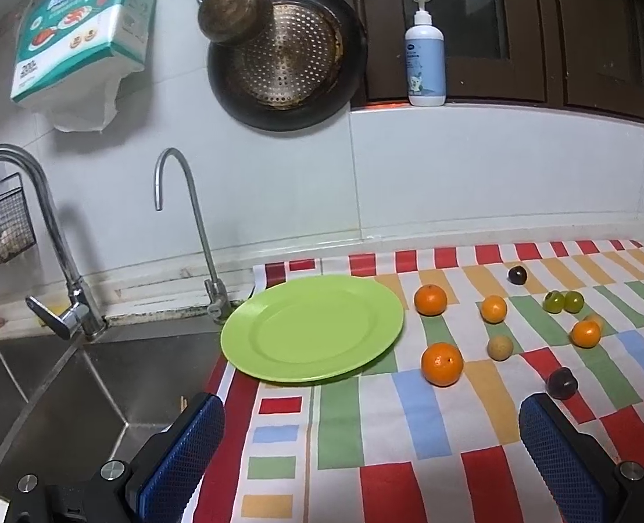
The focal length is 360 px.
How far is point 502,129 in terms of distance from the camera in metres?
0.490

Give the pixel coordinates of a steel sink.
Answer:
(57,404)

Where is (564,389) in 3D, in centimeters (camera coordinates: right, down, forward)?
(21.2, 11.1, 24.8)

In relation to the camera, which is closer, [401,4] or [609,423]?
[609,423]

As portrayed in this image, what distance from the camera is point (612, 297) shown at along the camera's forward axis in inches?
14.85

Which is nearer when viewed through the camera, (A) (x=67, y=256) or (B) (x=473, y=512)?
(B) (x=473, y=512)

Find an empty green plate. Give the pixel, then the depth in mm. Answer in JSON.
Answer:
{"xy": [312, 328], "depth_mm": 429}

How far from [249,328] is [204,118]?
323 millimetres

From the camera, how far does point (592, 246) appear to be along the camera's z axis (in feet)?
1.701

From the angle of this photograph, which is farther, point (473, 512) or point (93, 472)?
point (93, 472)

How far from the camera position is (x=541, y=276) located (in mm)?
465

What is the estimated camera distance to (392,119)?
1.634ft

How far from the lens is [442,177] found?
53.0 cm

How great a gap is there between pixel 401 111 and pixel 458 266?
10.11 inches

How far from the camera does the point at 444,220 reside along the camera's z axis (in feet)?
1.832

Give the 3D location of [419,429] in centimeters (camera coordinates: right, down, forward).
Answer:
(7.9, 14.0, 26.6)

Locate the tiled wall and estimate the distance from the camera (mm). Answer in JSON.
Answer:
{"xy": [289, 175], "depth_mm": 538}

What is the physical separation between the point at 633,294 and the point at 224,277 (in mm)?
652

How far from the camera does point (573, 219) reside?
53.6cm

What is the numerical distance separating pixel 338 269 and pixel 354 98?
0.284m
